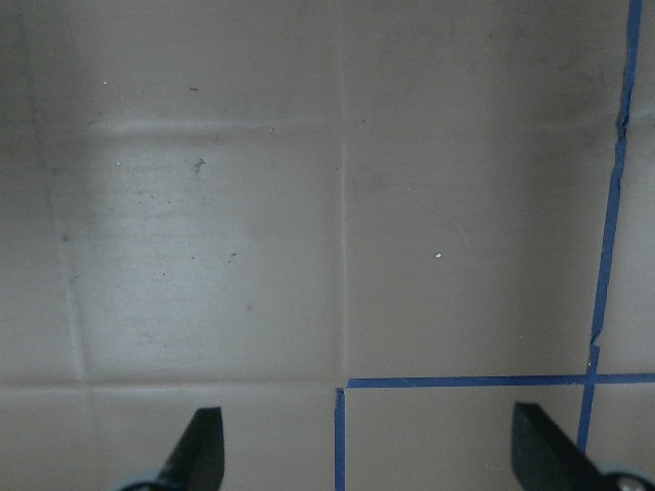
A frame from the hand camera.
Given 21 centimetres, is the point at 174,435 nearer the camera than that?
Nope.
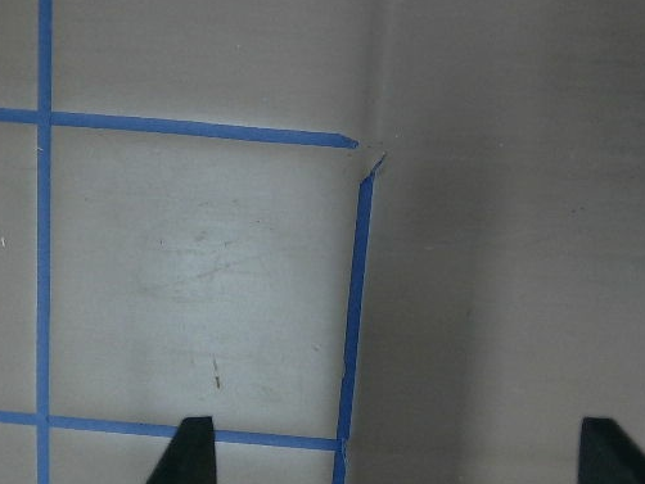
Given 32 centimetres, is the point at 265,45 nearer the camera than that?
Nope.
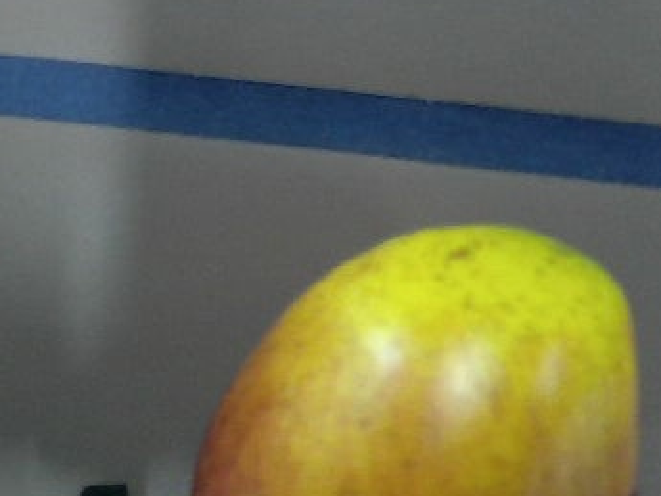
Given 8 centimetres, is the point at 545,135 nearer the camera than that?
Nope.
